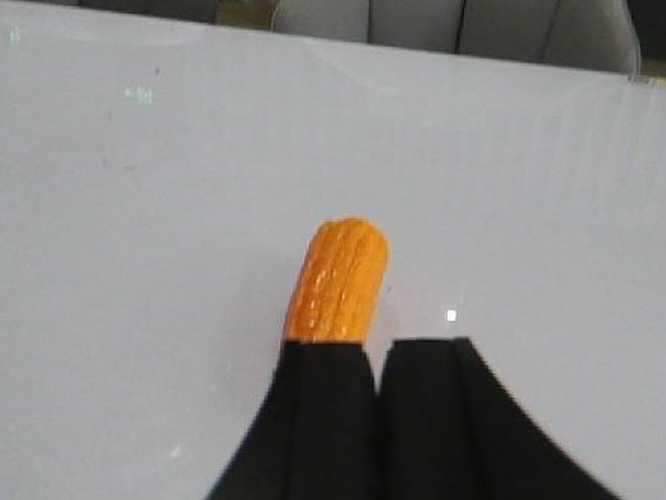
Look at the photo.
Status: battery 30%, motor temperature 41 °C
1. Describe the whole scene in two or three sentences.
An orange, ridged object shaped like an ear of corn lies on a shiny, pale grey surface. The dark fingers of a gripper reach in from the bottom of the view and hide its lower end. Some grey shapes are partly visible beyond the far edge of the surface.
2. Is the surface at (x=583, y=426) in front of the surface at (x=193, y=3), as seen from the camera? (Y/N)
Y
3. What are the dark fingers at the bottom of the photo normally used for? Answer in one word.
Gripping
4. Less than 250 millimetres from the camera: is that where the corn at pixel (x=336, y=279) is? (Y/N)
N
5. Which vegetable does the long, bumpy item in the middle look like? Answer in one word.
Corn
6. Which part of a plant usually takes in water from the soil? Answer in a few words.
The roots
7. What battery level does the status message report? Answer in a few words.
30%
